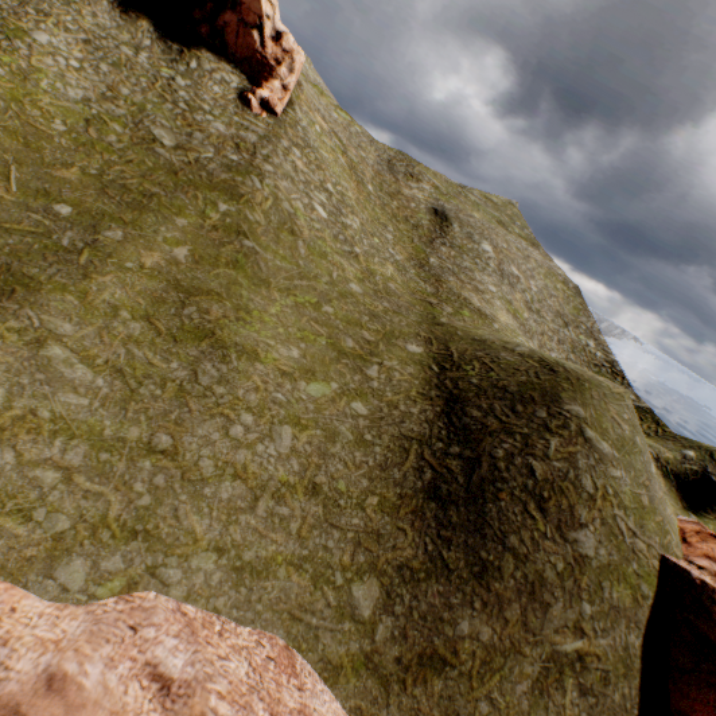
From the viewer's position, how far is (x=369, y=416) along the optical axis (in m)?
23.0

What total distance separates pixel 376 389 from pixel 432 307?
535 inches

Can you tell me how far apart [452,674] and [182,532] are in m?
11.5

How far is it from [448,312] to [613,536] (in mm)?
19924

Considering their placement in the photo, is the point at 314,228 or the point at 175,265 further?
the point at 314,228

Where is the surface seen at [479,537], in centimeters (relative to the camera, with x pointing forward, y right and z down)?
(1911, 554, 811)

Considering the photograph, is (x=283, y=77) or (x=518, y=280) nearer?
(x=283, y=77)

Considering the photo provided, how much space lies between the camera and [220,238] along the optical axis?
26.5 meters

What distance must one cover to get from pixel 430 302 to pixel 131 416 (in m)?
25.2

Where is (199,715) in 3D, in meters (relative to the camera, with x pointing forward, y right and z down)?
(11.84, -4.33, 9.86)

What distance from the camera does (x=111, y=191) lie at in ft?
82.1

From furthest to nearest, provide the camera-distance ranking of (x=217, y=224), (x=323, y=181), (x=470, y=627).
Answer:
(x=323, y=181) > (x=217, y=224) > (x=470, y=627)

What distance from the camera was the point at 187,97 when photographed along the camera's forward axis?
34230 mm

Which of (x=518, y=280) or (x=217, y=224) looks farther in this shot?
(x=518, y=280)

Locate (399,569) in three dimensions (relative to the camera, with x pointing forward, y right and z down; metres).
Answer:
(18.05, 1.79, 8.99)

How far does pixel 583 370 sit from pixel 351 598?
2046cm

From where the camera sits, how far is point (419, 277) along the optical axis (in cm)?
3951

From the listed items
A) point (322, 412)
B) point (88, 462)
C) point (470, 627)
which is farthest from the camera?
point (322, 412)

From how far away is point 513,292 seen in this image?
48234 millimetres

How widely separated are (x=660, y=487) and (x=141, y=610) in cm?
2794

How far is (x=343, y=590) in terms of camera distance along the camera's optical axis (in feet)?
56.0

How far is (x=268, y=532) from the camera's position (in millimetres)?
17312

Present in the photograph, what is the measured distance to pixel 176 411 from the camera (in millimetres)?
18511
